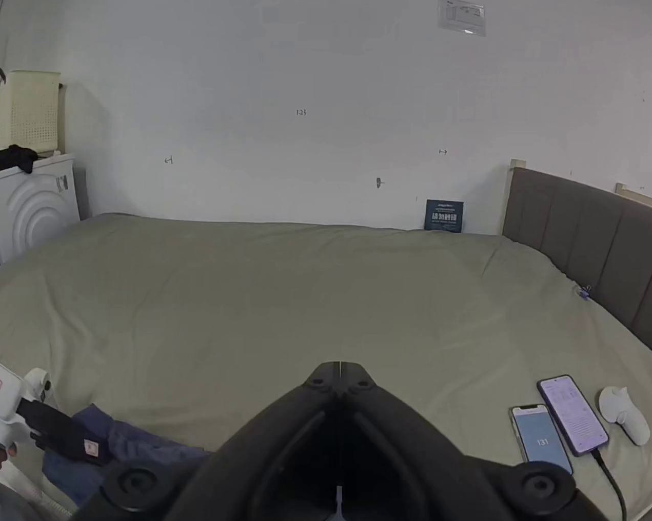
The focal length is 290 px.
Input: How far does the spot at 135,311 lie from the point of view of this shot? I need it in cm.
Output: approximately 56.2 centimetres
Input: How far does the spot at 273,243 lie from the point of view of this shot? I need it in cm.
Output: approximately 97.6 centimetres
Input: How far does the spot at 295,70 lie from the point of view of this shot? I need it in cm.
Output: approximately 102.5 centimetres
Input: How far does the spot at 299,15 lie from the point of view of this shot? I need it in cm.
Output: approximately 92.1 centimetres
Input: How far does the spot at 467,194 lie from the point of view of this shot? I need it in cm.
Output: approximately 118.4 centimetres
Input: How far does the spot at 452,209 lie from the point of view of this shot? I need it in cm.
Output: approximately 121.1 centimetres
